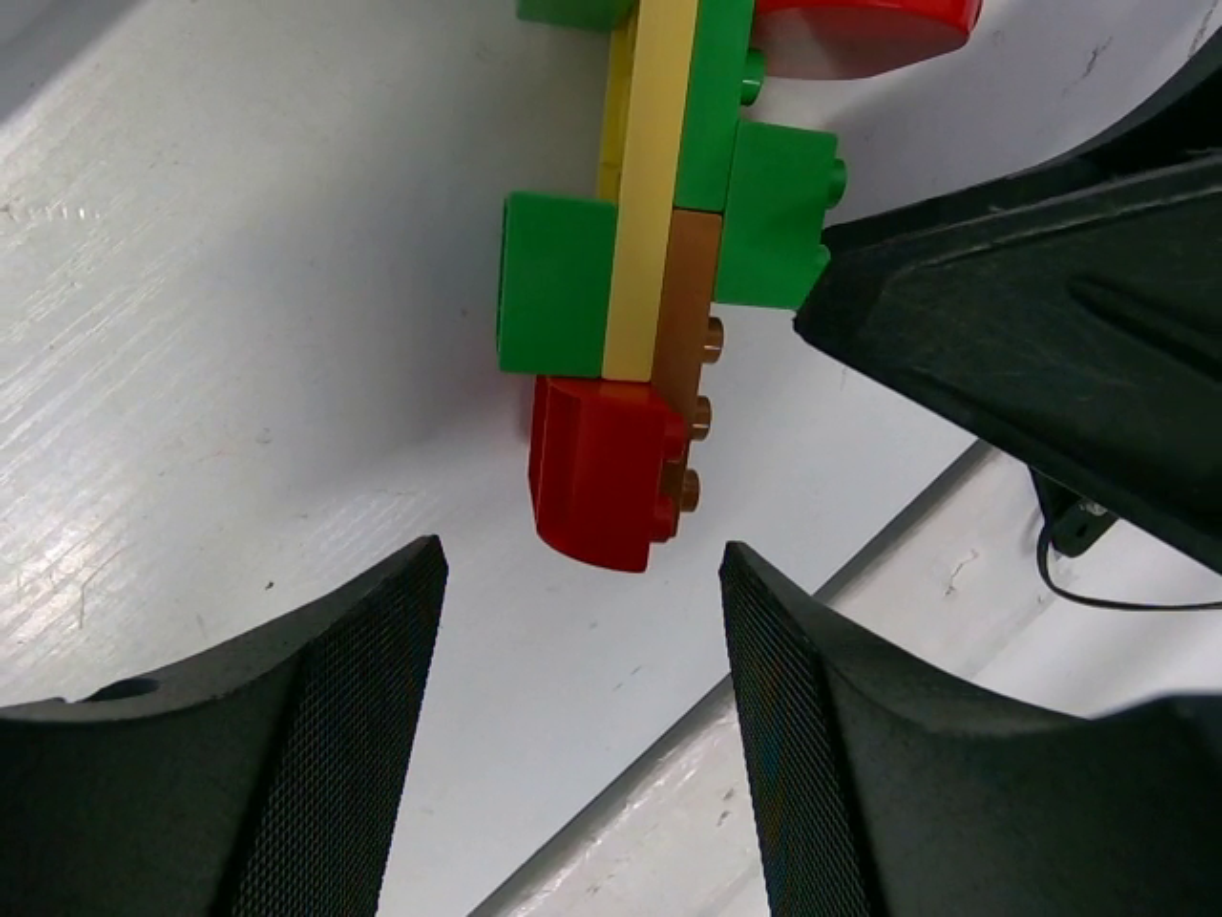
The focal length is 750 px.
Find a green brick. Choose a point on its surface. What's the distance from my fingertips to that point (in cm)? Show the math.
Where the fingertips would meet: at (578, 552), depth ≈ 14.9 cm
Green brick: at (558, 239), depth ≈ 12.8 cm
Forward = object depth − fingertip depth = 12.8 − 14.9 = -2.1 cm
Right of the fingertips ≈ -0.3 cm
Down from the fingertips ≈ -5.6 cm
Total distance = √(forward² + right² + down²) = √((-2.1)² + (-0.3)² + (-5.6)²) = 6.0 cm
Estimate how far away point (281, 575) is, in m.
0.174
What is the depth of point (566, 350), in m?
0.134
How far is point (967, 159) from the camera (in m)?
0.209
